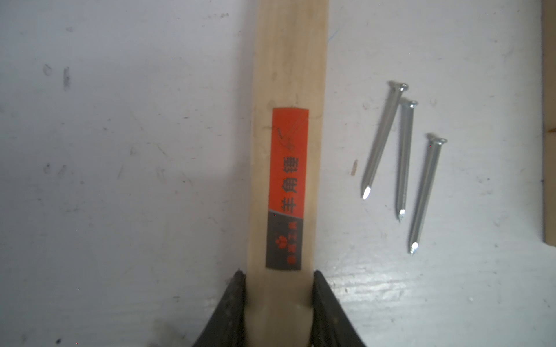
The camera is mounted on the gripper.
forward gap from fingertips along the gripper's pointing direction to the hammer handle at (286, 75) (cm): 3
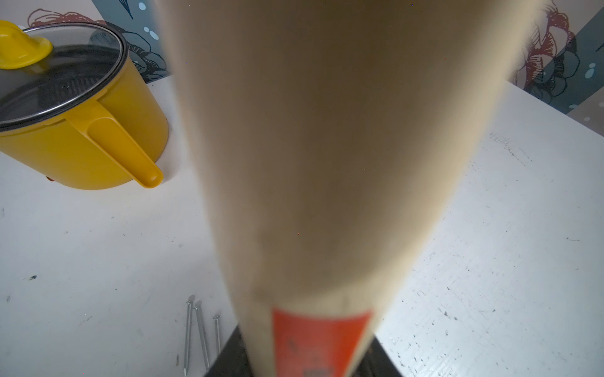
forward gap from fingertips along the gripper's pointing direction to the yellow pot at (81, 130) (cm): 13
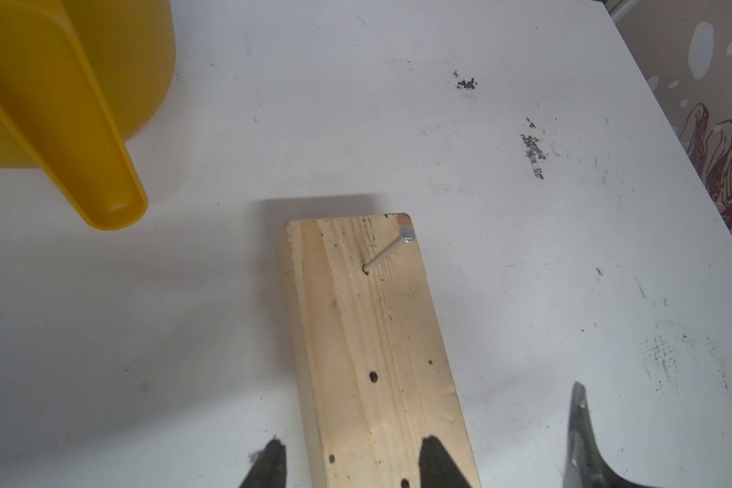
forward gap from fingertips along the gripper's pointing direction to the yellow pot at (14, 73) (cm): 4
